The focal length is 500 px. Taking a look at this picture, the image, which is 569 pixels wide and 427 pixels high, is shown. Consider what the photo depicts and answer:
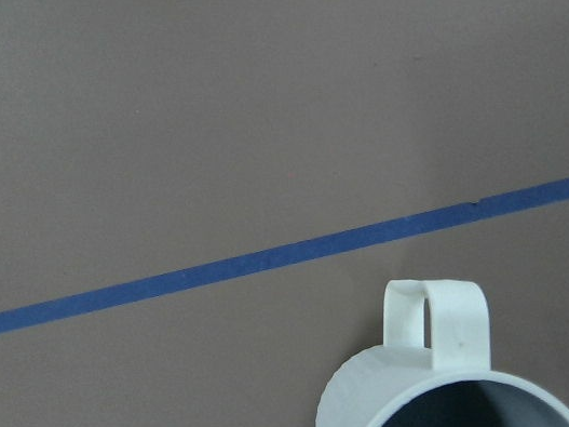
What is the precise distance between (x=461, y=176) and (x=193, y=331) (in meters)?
0.151

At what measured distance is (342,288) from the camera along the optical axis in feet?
0.794

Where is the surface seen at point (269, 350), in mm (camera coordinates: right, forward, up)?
(-7, 242, -66)

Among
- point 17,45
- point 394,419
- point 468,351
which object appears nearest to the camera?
point 468,351

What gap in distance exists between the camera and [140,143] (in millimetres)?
257

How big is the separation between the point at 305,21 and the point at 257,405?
0.192m

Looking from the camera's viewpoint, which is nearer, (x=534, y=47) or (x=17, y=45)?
(x=534, y=47)

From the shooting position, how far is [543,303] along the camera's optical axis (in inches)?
9.20

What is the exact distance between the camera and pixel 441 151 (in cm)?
24.4

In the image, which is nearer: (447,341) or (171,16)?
(447,341)

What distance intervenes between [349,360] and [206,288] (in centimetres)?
7.7

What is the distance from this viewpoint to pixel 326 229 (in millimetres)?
245

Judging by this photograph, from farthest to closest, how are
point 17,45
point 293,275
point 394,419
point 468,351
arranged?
point 17,45
point 293,275
point 394,419
point 468,351

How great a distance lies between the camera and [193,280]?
248mm

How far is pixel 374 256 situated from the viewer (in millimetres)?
242

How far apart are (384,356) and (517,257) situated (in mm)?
84

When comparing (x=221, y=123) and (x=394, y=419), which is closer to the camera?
(x=394, y=419)

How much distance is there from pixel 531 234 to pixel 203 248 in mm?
160

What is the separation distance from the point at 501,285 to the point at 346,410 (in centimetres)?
10.3

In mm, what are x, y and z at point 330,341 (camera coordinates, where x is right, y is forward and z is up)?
(22, 240, -62)

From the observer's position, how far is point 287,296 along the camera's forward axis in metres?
0.244

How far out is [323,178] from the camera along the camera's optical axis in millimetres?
248

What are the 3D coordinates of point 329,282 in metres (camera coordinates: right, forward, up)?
(0.022, 0.243, -0.034)
